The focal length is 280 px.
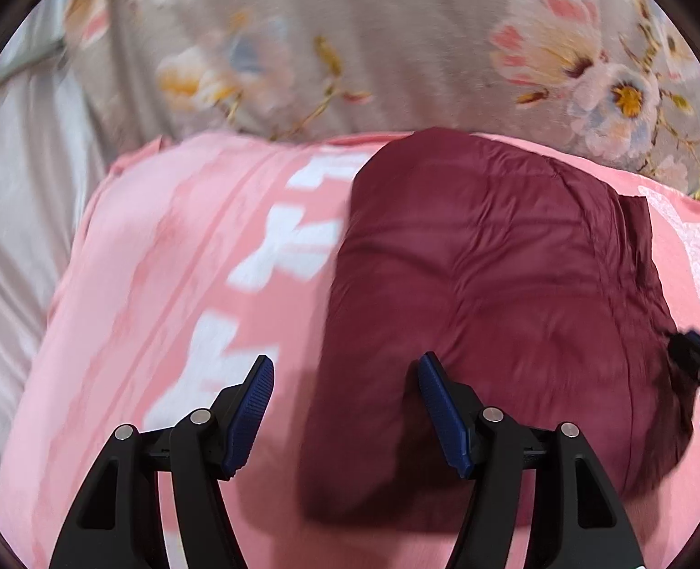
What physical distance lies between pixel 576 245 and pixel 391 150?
0.156 meters

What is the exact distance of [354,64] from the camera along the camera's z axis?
0.297 meters

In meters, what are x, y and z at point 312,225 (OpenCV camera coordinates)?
(-0.037, -0.059, 0.278)

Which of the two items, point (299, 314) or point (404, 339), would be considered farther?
point (299, 314)

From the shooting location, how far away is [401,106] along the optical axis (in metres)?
0.343

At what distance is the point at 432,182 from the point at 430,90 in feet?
0.840

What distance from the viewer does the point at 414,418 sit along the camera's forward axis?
0.315 feet

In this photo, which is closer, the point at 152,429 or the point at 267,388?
the point at 267,388

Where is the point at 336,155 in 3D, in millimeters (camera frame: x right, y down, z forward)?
(-19, -182, 368)

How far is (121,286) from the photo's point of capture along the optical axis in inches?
9.26

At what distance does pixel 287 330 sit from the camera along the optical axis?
201mm

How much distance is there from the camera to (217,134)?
0.408 metres

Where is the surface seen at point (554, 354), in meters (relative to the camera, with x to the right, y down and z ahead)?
(0.086, 0.029, 0.093)

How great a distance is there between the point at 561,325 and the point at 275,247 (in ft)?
0.783

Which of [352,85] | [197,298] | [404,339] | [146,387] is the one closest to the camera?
[404,339]

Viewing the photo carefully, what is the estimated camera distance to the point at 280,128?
1.378 feet

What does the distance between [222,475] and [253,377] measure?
4.0 cm

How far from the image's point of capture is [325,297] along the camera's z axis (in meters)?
0.220

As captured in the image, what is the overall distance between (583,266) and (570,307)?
0.098ft

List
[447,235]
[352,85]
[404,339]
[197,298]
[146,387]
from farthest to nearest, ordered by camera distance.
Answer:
[352,85] > [197,298] > [146,387] > [447,235] > [404,339]

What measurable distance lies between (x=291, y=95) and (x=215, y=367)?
394 mm

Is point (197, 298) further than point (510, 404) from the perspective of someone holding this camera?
Yes

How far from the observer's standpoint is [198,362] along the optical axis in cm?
18.4
